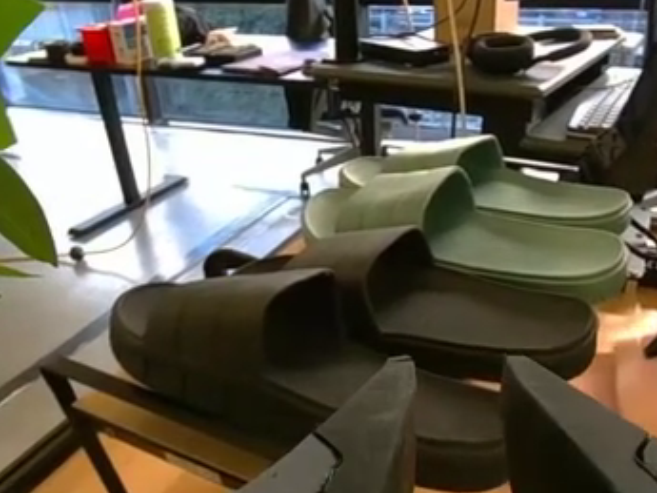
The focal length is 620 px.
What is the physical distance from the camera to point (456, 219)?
48.9 cm

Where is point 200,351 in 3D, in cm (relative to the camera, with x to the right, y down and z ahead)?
(-5.9, 4.9, 29.4)

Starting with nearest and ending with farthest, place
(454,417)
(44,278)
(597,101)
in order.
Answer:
1. (454,417)
2. (597,101)
3. (44,278)

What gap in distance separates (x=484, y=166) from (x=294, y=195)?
285.3 centimetres

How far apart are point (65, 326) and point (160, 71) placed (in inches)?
44.28

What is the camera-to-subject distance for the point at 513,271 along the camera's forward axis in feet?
1.344

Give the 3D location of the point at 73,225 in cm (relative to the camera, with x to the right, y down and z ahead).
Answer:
(-123.4, -9.7, 315.0)

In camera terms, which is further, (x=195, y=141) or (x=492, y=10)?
(x=195, y=141)

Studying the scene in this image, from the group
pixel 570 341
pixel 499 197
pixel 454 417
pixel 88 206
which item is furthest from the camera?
pixel 88 206

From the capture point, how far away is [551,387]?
8.9 cm

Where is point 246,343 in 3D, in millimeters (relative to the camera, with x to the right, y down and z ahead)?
(-38, 46, 293)

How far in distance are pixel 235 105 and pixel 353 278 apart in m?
3.746

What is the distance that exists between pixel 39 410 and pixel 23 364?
0.945ft

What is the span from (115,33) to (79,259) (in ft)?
3.242

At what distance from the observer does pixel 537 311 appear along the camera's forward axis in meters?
0.370

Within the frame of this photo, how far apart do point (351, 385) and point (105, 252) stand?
9.094 feet

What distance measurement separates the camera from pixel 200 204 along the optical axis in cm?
332.6

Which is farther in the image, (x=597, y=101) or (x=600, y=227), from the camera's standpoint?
(x=597, y=101)

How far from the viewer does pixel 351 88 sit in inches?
50.62

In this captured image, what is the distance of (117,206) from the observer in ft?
10.920

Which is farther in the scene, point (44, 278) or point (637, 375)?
point (44, 278)

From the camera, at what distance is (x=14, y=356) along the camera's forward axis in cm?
216.7

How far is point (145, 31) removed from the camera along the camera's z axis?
2810 millimetres
